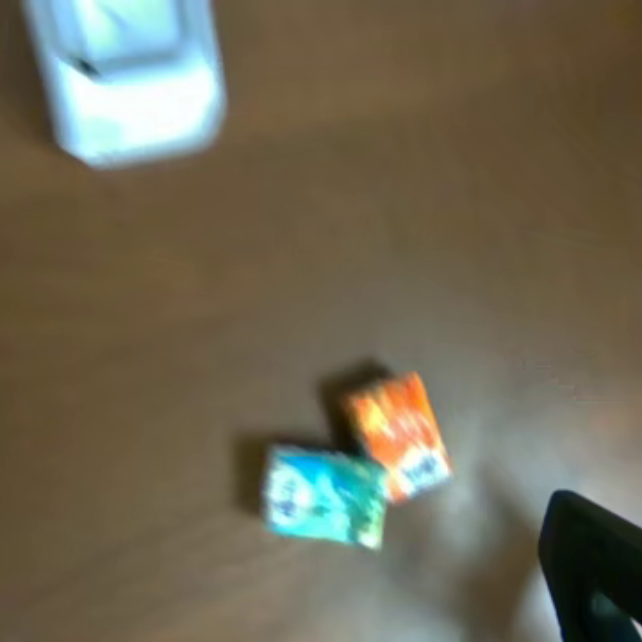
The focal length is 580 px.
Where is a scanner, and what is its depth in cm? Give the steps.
Location: (125, 74)
Opposite edges: (45, 86), (220, 61)
Apparent size = sqrt((220 - 45)^2 + (86 - 61)^2) = 177 px
True size ≈ 9.6 cm
Depth = focal length * true size / apparent size = 580 * 9.6 / 177 = 31.5 cm
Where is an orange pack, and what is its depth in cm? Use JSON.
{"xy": [398, 434], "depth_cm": 39.5}
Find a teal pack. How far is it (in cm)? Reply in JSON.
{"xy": [325, 494], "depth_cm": 36.6}
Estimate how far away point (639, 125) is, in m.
0.515
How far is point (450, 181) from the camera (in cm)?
44.7
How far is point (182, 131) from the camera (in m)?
0.369
